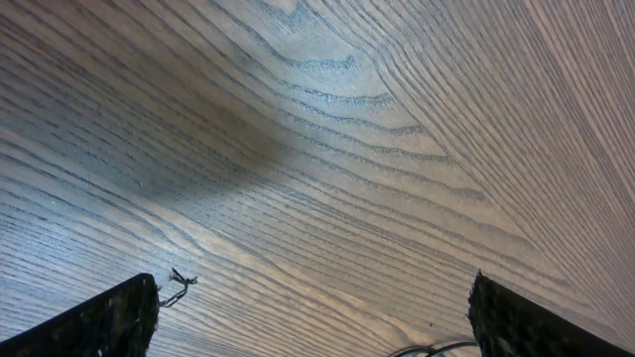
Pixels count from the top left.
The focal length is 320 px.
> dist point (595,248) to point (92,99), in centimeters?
In the real scene, point (595,248) and point (92,99) are separated by 42.6 centimeters, point to point.
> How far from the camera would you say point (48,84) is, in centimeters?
In this image, the depth of point (48,84) is roughly 13.4 centimeters.
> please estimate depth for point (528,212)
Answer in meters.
Point (528,212) has a depth from the camera of 0.262 meters.
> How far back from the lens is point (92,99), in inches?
Looking through the camera, point (92,99) is about 5.5 inches away.
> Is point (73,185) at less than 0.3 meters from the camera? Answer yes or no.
yes
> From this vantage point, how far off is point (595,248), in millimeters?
Point (595,248) is at a depth of 316 millimeters.
